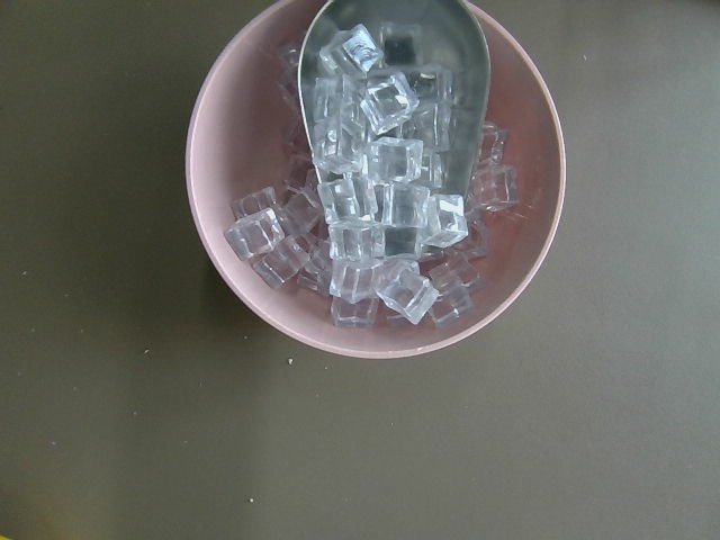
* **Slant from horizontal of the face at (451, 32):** 57 deg
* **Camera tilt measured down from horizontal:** 87 deg
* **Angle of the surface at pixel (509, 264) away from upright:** 11 deg
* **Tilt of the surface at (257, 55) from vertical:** 10 deg
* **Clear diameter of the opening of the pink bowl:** 19.1 centimeters
